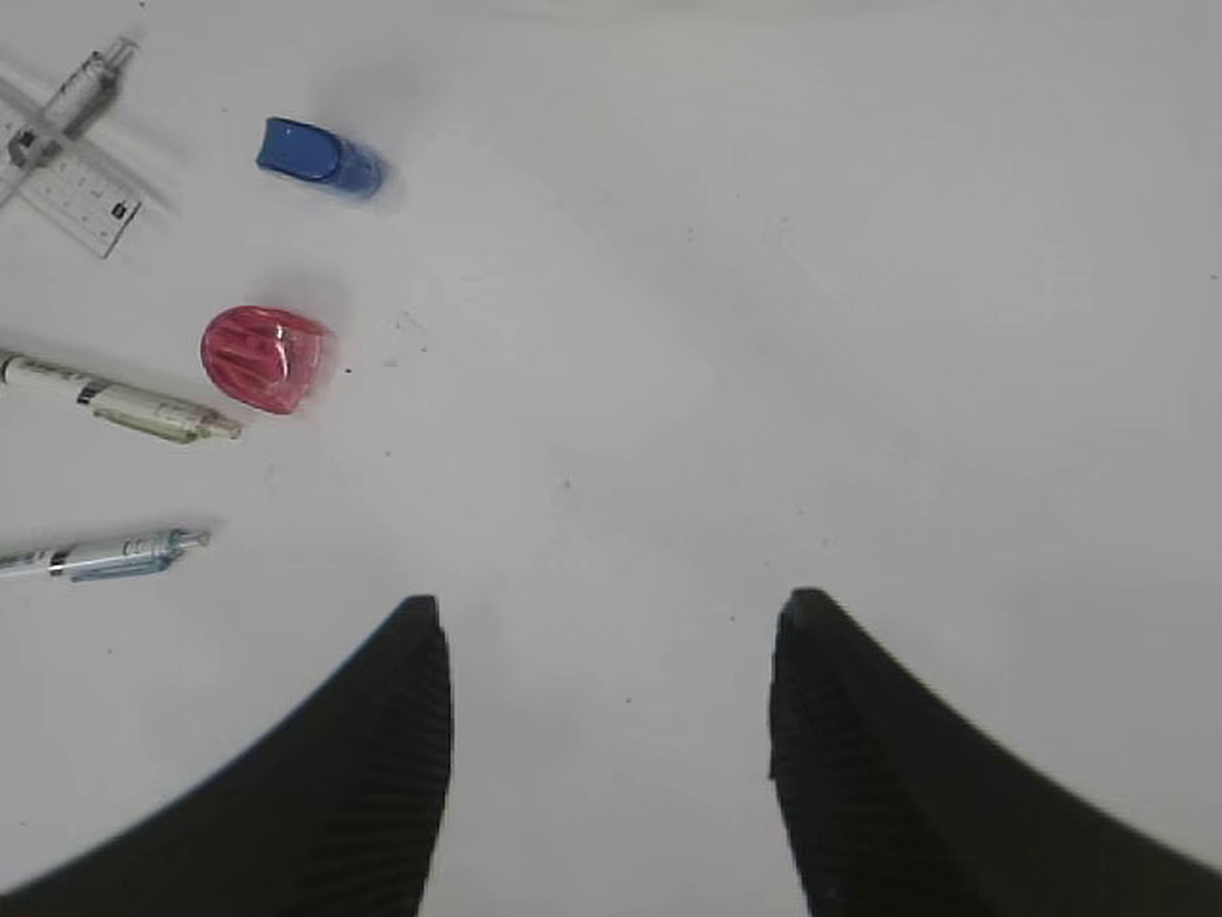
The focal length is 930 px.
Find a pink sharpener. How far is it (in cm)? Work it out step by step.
Position in the image: (268, 358)
Opposite edges: (202, 334), (317, 376)
Size in pixels = √((317 − 202)² + (376 − 334)²) = 122 px
Physical size ≈ 4.4 cm
Depth = focal length × physical size ÷ size in pixels = 930 × 4.4 ÷ 122 = 33.5 cm
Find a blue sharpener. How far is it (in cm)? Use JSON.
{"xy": [321, 157], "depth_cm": 32.3}
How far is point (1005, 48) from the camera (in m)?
0.330
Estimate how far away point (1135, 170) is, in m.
0.328
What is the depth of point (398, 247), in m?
0.358
